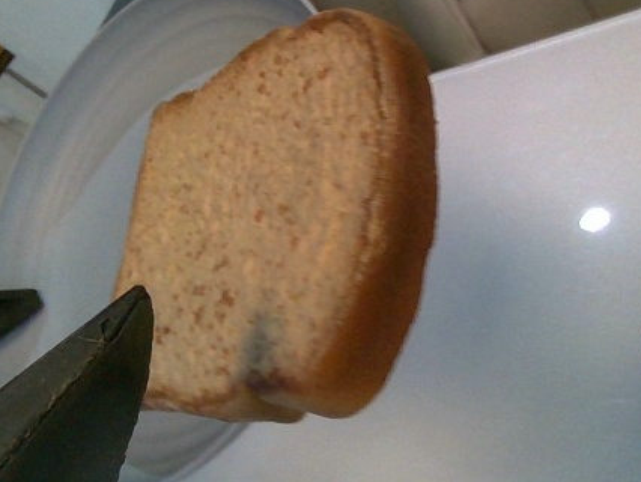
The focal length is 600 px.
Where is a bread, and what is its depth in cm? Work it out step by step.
Location: (280, 238)
Edges: (243, 418), (324, 12)
Size in pixels = sqrt((324 - 243)^2 + (418 - 12)^2) = 414 px
Physical size ≈ 10.4 cm
Depth = focal length * physical size / size in pixels = 600 * 10.4 / 414 = 15.1 cm
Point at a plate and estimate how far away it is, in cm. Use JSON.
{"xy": [56, 238], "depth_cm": 27.3}
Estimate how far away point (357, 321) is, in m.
0.115
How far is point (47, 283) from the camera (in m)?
0.270
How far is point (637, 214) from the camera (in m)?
0.439
